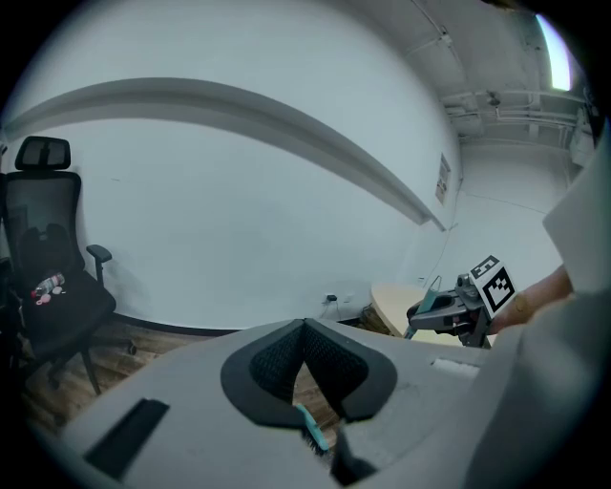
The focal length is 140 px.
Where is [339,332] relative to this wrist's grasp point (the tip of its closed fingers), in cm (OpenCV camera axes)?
(1.4, 0.1, -2.8)

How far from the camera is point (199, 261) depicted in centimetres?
70.9

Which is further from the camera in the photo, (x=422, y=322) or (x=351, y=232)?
(x=351, y=232)

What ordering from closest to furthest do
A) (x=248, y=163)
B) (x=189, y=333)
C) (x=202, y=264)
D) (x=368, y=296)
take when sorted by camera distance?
(x=248, y=163) < (x=202, y=264) < (x=189, y=333) < (x=368, y=296)

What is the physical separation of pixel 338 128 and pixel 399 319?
93.9 cm

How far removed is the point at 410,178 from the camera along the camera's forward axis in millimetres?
976

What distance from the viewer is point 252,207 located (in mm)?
744

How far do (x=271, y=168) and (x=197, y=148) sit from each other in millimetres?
400

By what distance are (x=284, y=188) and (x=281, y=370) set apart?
81.9 centimetres

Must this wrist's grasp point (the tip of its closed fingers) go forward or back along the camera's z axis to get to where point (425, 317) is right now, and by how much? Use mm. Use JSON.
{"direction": "forward", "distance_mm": 78}

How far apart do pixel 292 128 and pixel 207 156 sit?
480mm

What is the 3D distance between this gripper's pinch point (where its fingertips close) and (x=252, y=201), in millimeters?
745

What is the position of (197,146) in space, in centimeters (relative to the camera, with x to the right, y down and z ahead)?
(-52.6, -49.1, 53.2)

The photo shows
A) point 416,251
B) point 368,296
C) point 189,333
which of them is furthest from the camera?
point 416,251

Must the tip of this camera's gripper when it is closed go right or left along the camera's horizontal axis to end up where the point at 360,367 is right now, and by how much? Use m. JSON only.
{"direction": "right", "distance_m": 0.017}

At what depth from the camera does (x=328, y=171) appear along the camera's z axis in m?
0.849

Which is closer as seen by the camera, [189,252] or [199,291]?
[189,252]

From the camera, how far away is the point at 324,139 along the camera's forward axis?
755 mm

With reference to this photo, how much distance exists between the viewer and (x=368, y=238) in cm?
117.1

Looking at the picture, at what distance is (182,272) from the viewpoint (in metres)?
0.685

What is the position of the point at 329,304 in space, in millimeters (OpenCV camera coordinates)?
(233, 526, 1242)

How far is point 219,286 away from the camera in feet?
2.619

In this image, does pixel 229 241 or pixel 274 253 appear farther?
pixel 274 253

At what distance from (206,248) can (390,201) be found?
1.448 meters

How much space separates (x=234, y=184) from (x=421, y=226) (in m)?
2.025

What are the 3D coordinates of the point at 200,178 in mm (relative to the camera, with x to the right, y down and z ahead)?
(-517, -339, 590)

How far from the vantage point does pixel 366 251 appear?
1.207 m
